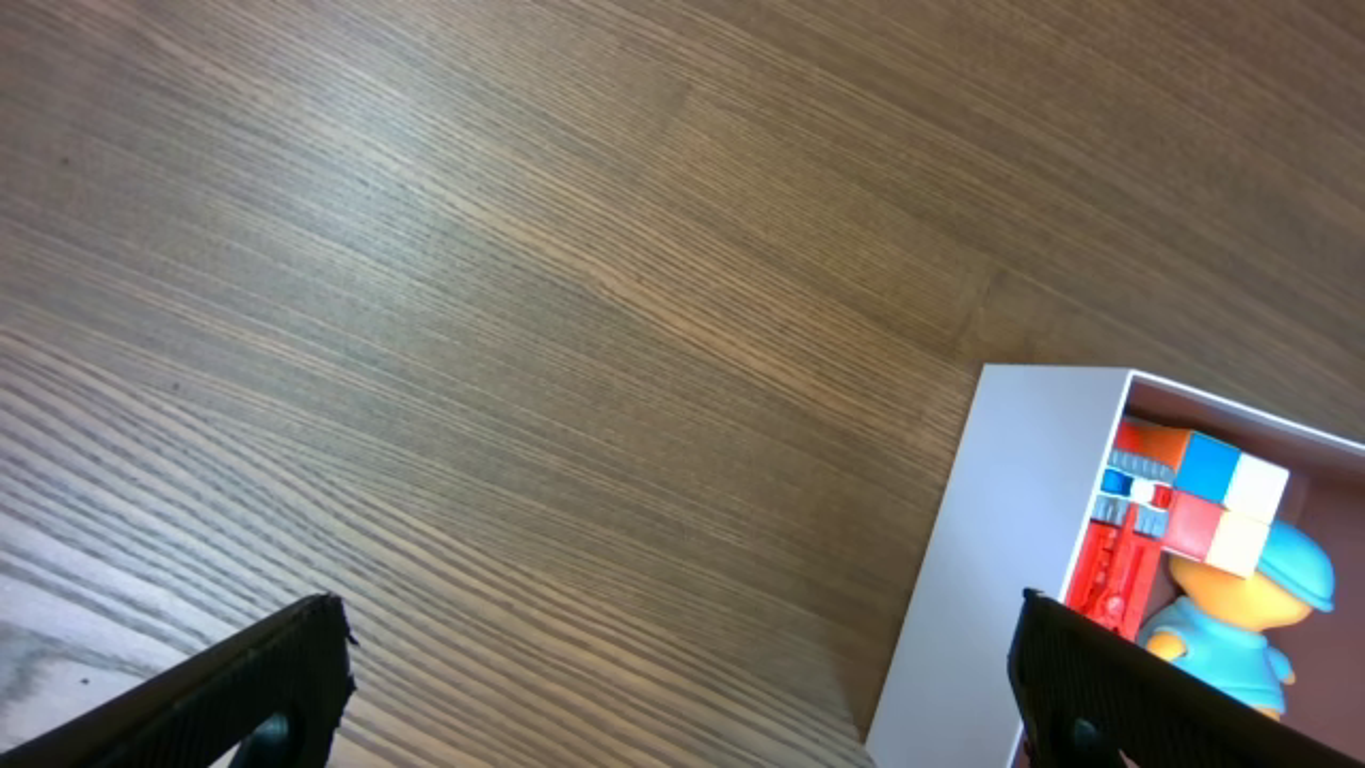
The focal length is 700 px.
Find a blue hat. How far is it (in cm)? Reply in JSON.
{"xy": [1295, 566], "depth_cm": 29.4}
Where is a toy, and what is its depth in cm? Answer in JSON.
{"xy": [1201, 632], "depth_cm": 31.0}
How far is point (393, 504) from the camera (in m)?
0.294
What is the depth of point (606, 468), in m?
0.304
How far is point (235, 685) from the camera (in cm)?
7.2
